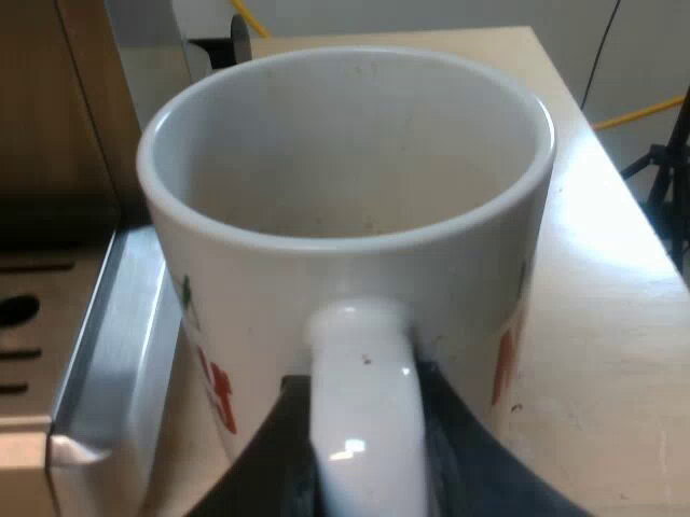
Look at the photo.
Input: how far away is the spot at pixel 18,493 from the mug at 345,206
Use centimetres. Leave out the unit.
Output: 15.3
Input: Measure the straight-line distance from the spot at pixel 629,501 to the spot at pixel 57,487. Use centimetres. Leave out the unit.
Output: 22.0
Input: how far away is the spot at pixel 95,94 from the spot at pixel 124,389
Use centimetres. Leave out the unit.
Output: 12.1
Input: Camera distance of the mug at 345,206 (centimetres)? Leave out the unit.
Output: 18.6
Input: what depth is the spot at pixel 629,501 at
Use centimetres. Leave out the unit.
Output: 27.3
